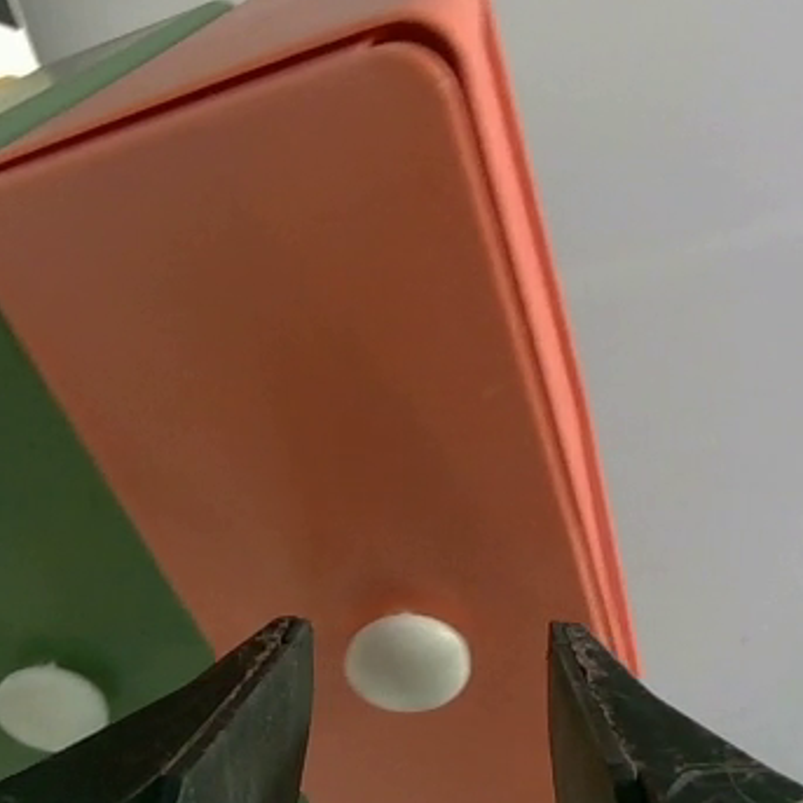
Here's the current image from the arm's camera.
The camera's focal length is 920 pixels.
Prompt: How far forward until the jaws are level with the round white knob @ (408, 663), in mm?
Response: 6 mm

Prompt: Find the left/right offset of the round white knob @ (408, 663) relative to the tips of the gripper. [mm]
Response: Left: 4 mm

